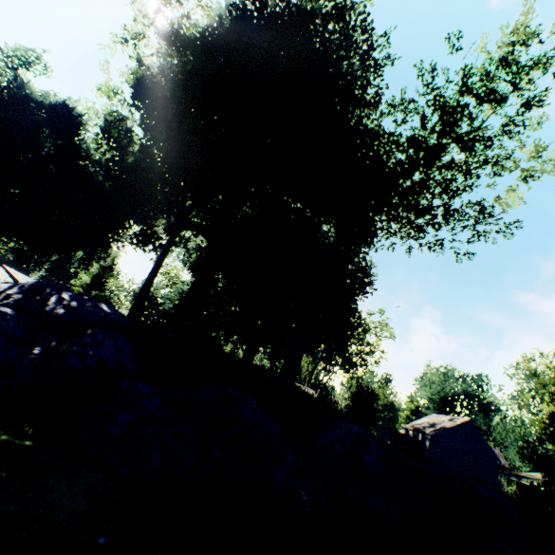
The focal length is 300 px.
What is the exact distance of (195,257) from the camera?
119 feet

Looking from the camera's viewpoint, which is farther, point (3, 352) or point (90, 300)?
point (90, 300)

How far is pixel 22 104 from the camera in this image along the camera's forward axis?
31.6 m

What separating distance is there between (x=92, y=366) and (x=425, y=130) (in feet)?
61.1

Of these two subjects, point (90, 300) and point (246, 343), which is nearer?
point (90, 300)

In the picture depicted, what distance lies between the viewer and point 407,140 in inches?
538

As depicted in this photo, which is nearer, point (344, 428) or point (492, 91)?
point (344, 428)

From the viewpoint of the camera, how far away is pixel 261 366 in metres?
11.7

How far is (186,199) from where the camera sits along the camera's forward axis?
23.4 m

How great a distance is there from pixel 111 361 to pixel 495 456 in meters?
58.0

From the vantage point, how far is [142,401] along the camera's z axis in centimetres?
704

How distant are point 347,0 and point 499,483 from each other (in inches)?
2433

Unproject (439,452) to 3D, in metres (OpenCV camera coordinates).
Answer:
(24.34, 26.43, 45.56)

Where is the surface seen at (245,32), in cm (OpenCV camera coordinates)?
(-220, -1622, 2053)

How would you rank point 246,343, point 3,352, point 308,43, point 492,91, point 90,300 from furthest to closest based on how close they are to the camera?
point 246,343 → point 308,43 → point 492,91 → point 90,300 → point 3,352

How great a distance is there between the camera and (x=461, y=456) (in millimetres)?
45410

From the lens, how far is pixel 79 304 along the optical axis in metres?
10.1

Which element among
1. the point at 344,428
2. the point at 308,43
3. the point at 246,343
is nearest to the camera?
the point at 344,428

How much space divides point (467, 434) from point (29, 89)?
72215 millimetres

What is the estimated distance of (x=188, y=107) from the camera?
2406cm

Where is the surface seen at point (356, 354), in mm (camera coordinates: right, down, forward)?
(14316, 14260, 55648)

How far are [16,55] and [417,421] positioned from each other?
7703cm

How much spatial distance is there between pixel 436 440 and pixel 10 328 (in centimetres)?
5478
